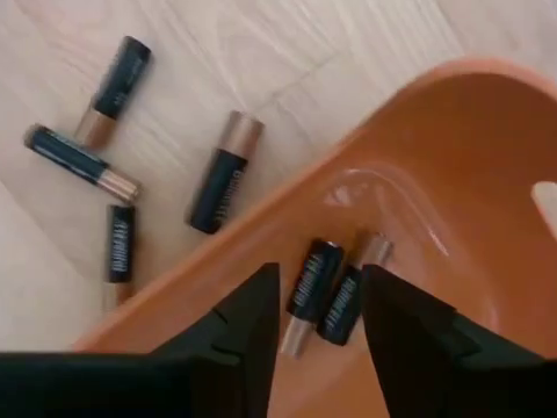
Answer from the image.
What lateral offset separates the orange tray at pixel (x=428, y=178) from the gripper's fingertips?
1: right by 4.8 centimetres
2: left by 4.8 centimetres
1
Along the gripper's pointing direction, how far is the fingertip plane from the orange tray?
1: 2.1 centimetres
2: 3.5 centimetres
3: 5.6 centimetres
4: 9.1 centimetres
3
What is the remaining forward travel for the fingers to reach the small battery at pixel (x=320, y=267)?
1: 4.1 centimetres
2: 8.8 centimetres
1
